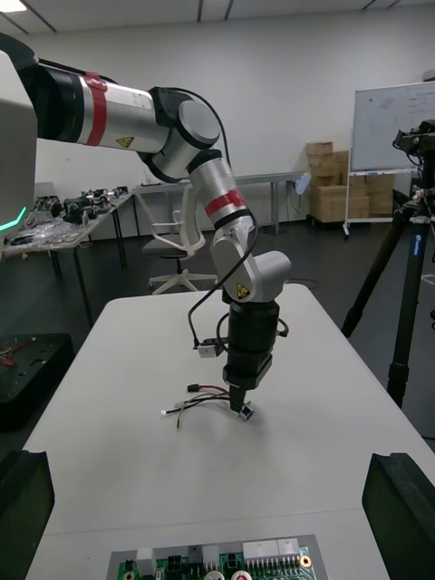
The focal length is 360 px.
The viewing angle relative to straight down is 68°.
